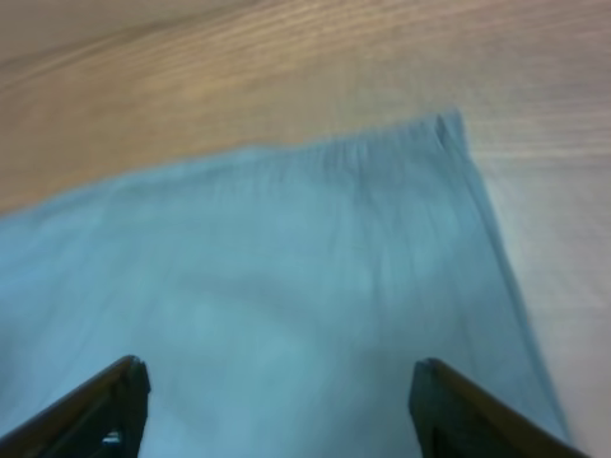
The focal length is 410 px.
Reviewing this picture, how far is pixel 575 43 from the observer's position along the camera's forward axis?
25.6 cm

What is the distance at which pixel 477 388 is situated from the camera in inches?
3.05

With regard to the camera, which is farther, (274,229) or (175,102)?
(175,102)

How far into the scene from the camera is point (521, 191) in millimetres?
247

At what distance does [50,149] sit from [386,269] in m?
0.31

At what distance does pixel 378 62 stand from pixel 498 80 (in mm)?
77

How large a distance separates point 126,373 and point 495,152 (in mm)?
243

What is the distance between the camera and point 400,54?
285 mm

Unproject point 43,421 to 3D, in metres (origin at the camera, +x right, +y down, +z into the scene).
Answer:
(-0.040, 0.029, 0.060)

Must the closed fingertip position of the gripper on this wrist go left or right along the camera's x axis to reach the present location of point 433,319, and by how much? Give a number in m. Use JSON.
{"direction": "right", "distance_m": 0.080}

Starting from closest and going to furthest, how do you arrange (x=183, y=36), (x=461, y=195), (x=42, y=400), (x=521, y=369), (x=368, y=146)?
(x=521, y=369) < (x=461, y=195) < (x=368, y=146) < (x=42, y=400) < (x=183, y=36)

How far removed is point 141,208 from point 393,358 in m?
0.21

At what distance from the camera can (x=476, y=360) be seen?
0.23 metres

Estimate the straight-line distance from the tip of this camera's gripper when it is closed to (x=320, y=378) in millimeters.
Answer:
170

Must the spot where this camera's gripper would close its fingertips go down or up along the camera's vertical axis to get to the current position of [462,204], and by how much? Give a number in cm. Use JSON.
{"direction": "up", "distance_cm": 4.9}

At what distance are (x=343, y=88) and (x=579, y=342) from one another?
208 millimetres

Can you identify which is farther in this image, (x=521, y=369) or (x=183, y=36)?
(x=183, y=36)

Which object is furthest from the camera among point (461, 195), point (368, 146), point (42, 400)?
point (42, 400)

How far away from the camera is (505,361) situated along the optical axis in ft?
0.76

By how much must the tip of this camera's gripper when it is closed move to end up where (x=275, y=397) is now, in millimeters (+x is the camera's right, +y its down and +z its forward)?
(-13, 72, 164)

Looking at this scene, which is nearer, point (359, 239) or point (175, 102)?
point (359, 239)

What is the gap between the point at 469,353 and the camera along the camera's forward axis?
0.777 ft

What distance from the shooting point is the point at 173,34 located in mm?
343

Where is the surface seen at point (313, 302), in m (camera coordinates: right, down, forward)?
(0.005, 0.047, 0.265)

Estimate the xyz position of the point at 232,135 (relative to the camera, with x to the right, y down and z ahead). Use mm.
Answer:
(-55, -70, 307)

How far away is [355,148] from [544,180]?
0.368 ft

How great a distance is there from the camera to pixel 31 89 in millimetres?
378
